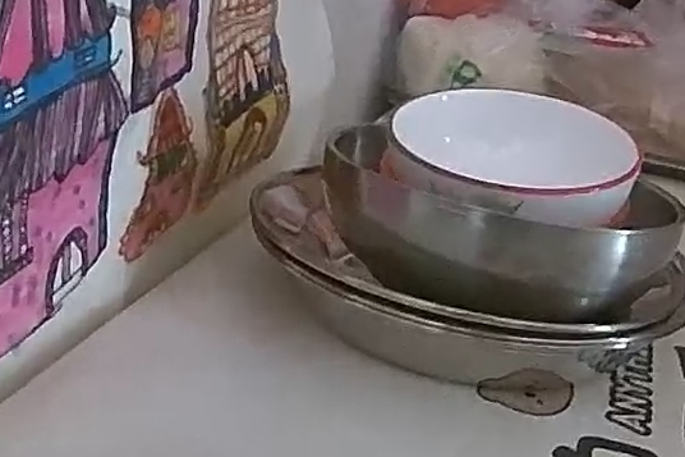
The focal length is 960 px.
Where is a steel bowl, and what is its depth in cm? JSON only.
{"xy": [435, 247], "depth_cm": 28.2}
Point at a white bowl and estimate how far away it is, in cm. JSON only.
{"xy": [506, 150], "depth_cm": 31.7}
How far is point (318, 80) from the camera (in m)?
0.450
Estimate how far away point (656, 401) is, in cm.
31.3
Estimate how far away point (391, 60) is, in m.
0.616
